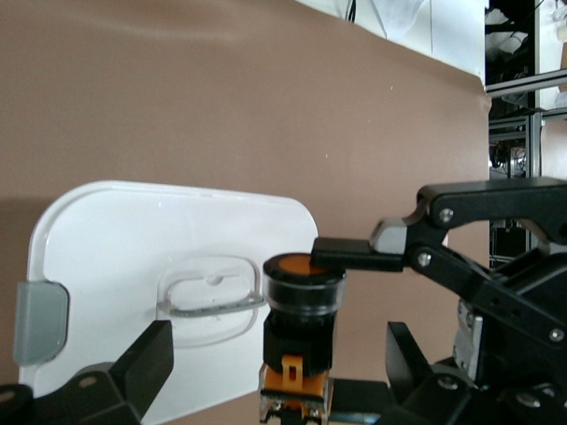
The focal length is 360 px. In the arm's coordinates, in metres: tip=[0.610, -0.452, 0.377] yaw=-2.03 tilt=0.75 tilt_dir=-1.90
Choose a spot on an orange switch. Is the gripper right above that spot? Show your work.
Orange switch: pixel (301, 306)
Spot straight below the gripper: (264, 335)
Error right in the image: about 0.012 m
Error up in the image: about 0.014 m
Image right, in the arm's axes = (cos(yaw), sin(yaw)) = (cos(-2.03), sin(-2.03)) = (-0.443, -0.896)
Image up, in the arm's axes = (-sin(yaw), cos(yaw)) = (0.896, -0.443)
Move = error right * image right + error up * image up = 0.012 * (-0.443, -0.896) + 0.014 * (0.896, -0.443) = (0.007, -0.017) m
New position = tip + move = (0.610, -0.452) + (0.007, -0.017) = (0.617, -0.469) m
Distance to move = sqrt(0.007^2 + (-0.017)^2) = 0.018 m
Lined up (within 0.02 m)? 0.018 < 0.02, so yes
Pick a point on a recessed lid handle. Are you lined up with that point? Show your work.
Recessed lid handle: pixel (212, 292)
Spot straight below the gripper: (264, 335)
Error right in the image: about 0.091 m, after correcting for the viewing angle (in raw pixels, the point is left of the landing spot)
Error up in the image: about -0.031 m, after correcting for the viewing angle (in raw pixels, the point is above the landing spot)
Image right, in the arm's axes = (cos(yaw), sin(yaw)) = (cos(-2.03), sin(-2.03)) = (-0.443, -0.896)
Image up, in the arm's axes = (-sin(yaw), cos(yaw)) = (0.896, -0.443)
Move = error right * image right + error up * image up = 0.091 * (-0.443, -0.896) + (-0.031) * (0.896, -0.443) = (-0.068, -0.068) m
New position = tip + move = (0.610, -0.452) + (-0.068, -0.068) = (0.542, -0.520) m
Distance to move = sqrt((-0.068)^2 + (-0.068)^2) = 0.096 m
Lined up (within 0.02 m)? 0.096 >= 0.02, so no
